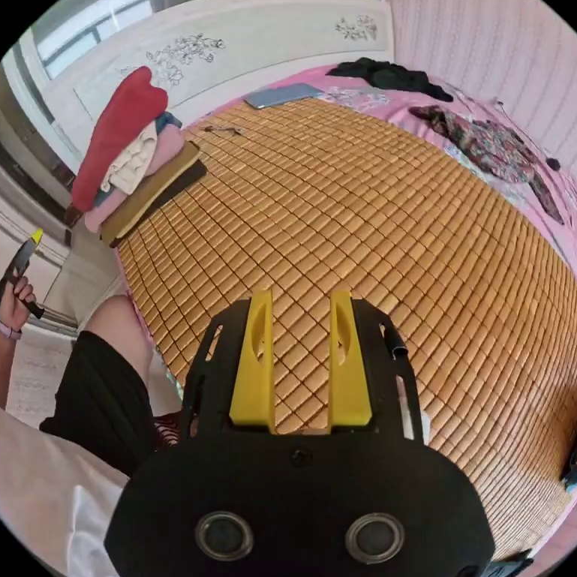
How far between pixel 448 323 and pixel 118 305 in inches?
26.53

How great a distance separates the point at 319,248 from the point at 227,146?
49.5 cm

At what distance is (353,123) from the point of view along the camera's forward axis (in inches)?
21.31

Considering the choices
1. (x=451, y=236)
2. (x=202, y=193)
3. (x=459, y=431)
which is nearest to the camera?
(x=459, y=431)

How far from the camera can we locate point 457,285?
312 mm

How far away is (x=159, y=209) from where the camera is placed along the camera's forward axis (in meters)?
0.504

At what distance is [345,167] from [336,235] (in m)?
0.213

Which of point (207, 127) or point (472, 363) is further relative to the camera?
point (207, 127)

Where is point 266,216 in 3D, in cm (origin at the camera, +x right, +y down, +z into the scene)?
(-4.7, -15.1, 42.5)

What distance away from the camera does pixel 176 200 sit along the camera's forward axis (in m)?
0.502

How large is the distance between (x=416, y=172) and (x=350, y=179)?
18.7 cm

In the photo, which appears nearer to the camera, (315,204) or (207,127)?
(315,204)

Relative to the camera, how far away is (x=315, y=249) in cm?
37.9

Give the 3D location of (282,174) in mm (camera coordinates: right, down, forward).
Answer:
(-17, -279, 471)

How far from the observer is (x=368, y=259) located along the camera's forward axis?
0.355m

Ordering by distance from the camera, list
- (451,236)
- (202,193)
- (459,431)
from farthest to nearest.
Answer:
(202,193) > (451,236) > (459,431)

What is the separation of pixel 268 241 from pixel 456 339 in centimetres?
38.8

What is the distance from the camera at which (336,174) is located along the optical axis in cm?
44.5

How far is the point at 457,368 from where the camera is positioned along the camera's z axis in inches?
10.38

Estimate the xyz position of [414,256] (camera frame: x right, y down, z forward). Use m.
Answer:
(0.235, -0.061, 0.345)

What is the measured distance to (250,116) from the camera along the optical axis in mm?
638

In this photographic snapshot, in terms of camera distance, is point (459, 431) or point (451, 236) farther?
point (451, 236)

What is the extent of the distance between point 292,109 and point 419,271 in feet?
2.450
